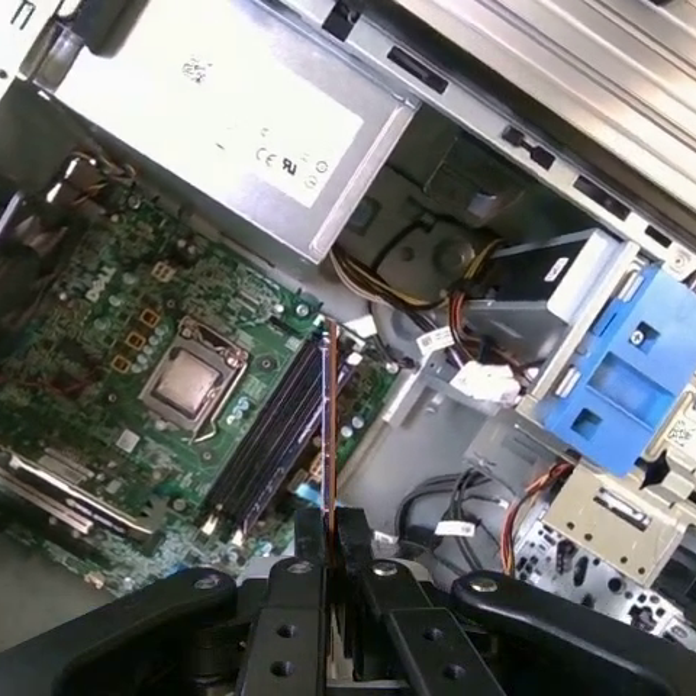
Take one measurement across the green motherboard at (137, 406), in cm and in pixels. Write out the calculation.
Actual size ≈ 24.3 cm
Endpoints: (51, 555), (230, 249)
Apparent size = √((230 - 51)² + (555 - 249)²) = 355 px
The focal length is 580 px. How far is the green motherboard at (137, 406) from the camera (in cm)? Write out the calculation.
Distance = focal length · actual size / apparent size = 580 · 24.3 / 355 = 39.7 cm
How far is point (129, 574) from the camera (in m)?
0.396
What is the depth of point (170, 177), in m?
0.259
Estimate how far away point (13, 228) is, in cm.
24.6
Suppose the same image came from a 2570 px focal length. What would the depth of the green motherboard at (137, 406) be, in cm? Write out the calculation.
Distance = focal length · actual size / apparent size = 2570 · 24.3 / 355 = 175.9 cm
